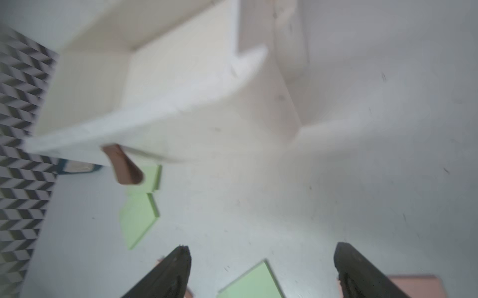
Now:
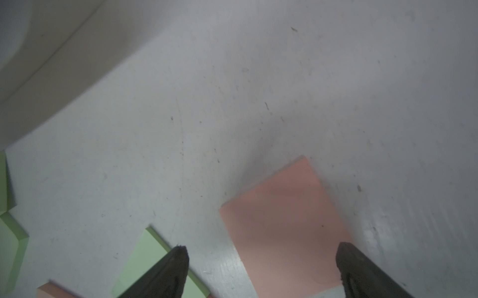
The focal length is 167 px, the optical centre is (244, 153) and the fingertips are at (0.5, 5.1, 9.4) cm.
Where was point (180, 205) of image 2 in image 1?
[299, 257]
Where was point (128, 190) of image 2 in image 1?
[253, 222]
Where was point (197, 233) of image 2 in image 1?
[310, 288]
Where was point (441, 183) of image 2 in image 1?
out of view
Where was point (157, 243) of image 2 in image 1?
[271, 277]
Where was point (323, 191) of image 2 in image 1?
out of view
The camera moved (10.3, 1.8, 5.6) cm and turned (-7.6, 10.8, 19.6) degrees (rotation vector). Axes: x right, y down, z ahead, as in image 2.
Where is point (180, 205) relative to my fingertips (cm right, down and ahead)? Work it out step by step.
Match in image 1: (299, 257)
Lens distortion: small
Corrected for the turn = (299, 257) rotated by (7.6, -10.8, -19.6) degrees = (288, 208)
Shift in x = 288 - 180 = 108 px
Pixels from centre = 288 - 244 = 44 px
Depth = (focal length × move right - pixels from centre × move ahead) / shift = (167 × 10.3 - 44 × 5.6) / 108 = (1720.1 - 246.4) / 108 = 1473.7 / 108 = 13.6 cm
Right of the camera ≈ -5.3 cm
Down from the camera ≈ 4.0 cm
Offset = (right, down, depth) - fingertips = (-5.3, 4.0, 13.6) - (0.5, 5.1, 9.4) = (-5.8, -1.1, 4.2) cm
Between the fingers? no
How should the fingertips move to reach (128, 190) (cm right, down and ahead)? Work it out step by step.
Match in image 1: (253, 222)
Lens distortion: small
Corrected for the turn = (253, 222) rotated by (7.6, -10.8, -19.6) degrees = (240, 196)
Shift in x = 240 - 128 = 112 px
Pixels from centre = 240 - 244 = -4 px
Depth = (focal length × move right - pixels from centre × move ahead) / shift = (167 × 10.3 - (-4) × 5.6) / 112 = (1720.1 - (-22.4)) / 112 = 1742.5 / 112 = 15.6 cm
Right of the camera ≈ -11.0 cm
Down from the camera ≈ 3.2 cm
Offset = (right, down, depth) - fingertips = (-11.0, 3.2, 15.6) - (0.5, 5.1, 9.4) = (-11.5, -1.9, 6.2) cm
Between the fingers? no
